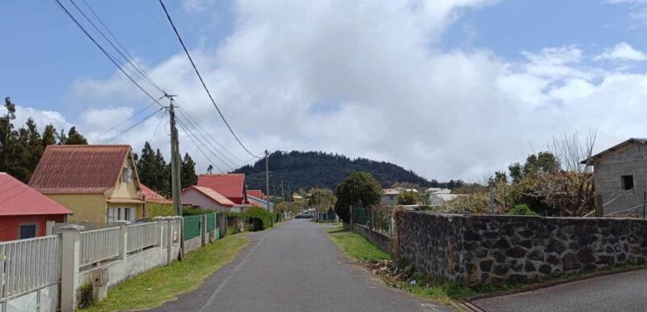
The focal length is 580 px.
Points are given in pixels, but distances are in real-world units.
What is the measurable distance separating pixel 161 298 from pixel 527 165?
38.9m

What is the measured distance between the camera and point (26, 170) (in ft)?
123

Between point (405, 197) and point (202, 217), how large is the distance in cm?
2634

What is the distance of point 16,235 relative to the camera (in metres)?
25.1

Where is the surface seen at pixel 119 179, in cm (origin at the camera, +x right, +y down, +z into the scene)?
(-1284, 150, 3648)

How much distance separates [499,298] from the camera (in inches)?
419

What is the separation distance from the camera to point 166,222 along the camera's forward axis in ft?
68.5

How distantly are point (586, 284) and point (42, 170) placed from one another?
33804 millimetres

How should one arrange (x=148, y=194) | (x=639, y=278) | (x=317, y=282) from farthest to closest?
(x=148, y=194), (x=317, y=282), (x=639, y=278)

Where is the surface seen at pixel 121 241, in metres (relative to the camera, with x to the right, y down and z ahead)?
(-5.21, 2.21, 14.96)

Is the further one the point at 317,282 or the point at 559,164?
the point at 559,164

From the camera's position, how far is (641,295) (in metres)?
9.49

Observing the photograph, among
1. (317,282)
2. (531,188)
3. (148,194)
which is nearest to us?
(317,282)

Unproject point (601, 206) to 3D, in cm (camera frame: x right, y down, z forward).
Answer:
(753, 136, 1569)

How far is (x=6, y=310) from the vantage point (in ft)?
27.9

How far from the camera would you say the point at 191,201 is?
209 feet

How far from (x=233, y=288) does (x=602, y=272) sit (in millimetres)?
7932

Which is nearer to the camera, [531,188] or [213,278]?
[213,278]

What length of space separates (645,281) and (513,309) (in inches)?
118

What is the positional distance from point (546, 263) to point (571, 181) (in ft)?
43.1

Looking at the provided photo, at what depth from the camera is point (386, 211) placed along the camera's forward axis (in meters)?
25.6

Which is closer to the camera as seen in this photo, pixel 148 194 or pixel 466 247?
pixel 466 247

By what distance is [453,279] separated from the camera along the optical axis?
38.9ft
